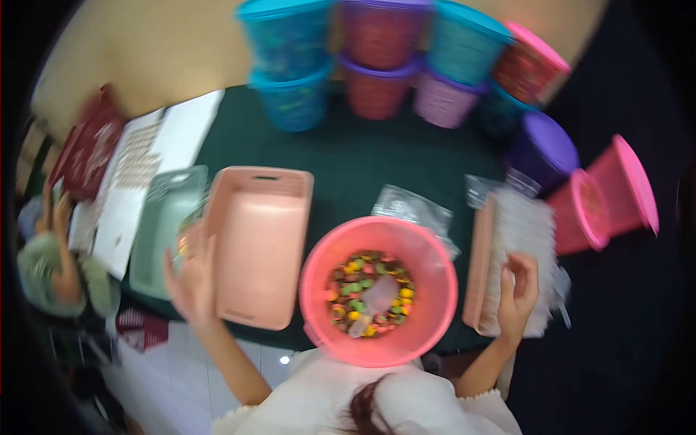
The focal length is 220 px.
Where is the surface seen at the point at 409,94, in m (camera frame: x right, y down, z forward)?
(0.159, -0.331, 0.561)

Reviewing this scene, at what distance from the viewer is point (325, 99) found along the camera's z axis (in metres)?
0.545

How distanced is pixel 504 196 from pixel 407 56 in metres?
0.387

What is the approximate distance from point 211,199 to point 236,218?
0.075 metres

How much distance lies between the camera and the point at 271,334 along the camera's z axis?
0.398 m

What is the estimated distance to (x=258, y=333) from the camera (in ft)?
1.286

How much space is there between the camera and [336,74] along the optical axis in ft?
1.600

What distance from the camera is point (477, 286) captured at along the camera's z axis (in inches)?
15.07

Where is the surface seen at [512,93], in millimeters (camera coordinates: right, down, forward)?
(438, -324, 432)

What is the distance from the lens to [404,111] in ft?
2.054

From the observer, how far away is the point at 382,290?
16.24 inches

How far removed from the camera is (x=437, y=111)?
56.3 centimetres

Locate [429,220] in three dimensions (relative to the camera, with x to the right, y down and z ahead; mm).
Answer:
(175, 24, 496)

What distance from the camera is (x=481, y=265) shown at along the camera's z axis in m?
0.399
